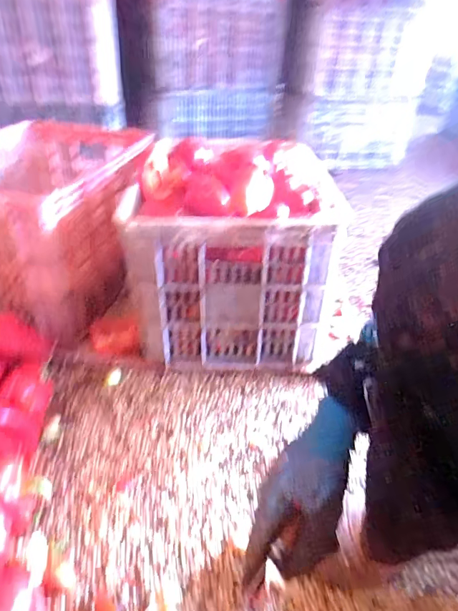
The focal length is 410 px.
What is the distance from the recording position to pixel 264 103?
5.727 ft

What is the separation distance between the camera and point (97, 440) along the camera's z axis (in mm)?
624

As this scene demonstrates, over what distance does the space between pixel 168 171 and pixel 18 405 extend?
1.659 feet

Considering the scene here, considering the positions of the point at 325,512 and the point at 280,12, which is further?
the point at 280,12

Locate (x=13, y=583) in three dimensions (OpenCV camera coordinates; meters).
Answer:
(-0.223, 0.289, 0.429)

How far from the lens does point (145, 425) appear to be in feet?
2.149

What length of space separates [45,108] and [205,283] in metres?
1.023

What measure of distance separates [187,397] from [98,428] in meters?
0.153

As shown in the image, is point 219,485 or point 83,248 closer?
point 219,485

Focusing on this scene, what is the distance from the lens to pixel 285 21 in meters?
1.617

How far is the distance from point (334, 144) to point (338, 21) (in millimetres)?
448

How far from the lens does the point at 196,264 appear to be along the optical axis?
0.651m

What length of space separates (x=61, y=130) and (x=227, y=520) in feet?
3.298

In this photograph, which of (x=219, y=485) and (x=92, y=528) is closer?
(x=92, y=528)

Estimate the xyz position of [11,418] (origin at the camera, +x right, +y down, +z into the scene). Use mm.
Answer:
(-287, 150, 545)

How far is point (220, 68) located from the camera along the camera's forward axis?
61.18 inches

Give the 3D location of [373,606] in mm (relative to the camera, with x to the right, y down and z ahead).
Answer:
(166, 344, 472)

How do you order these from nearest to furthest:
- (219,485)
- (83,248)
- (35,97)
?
(219,485), (83,248), (35,97)

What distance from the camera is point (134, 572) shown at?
0.488 m

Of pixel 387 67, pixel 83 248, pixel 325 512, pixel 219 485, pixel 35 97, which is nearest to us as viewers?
pixel 325 512

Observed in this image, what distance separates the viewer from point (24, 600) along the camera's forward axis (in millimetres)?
427

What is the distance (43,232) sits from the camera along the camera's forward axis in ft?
2.278

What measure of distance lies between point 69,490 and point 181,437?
0.172 m
